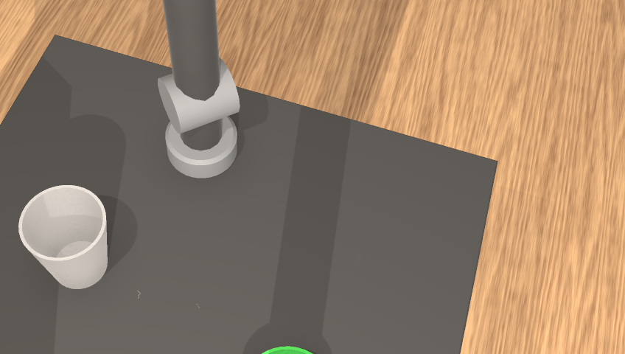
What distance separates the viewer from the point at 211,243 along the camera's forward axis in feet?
2.720

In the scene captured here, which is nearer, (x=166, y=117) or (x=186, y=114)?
(x=186, y=114)

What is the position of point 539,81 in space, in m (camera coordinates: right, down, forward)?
(0.584, -0.246, 2.041)

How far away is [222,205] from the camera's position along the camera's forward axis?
2.798 ft

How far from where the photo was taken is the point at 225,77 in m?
0.778

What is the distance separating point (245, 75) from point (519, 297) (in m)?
0.843

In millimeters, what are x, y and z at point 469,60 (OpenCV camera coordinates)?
(407, -301, 2057)

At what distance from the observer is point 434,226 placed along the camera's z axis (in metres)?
0.862

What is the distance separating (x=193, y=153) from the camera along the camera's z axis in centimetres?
84.2

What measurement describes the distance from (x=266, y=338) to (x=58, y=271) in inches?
8.21

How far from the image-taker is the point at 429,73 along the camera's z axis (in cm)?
202.5

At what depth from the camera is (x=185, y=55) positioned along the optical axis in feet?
2.348

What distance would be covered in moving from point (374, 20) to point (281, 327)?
1440mm

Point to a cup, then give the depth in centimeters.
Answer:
[67,234], 79.9 centimeters

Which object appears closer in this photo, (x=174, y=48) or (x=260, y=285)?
(x=174, y=48)

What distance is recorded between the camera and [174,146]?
0.845 m

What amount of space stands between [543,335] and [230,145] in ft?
3.561

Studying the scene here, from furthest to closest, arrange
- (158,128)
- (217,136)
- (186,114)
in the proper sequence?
(158,128), (217,136), (186,114)
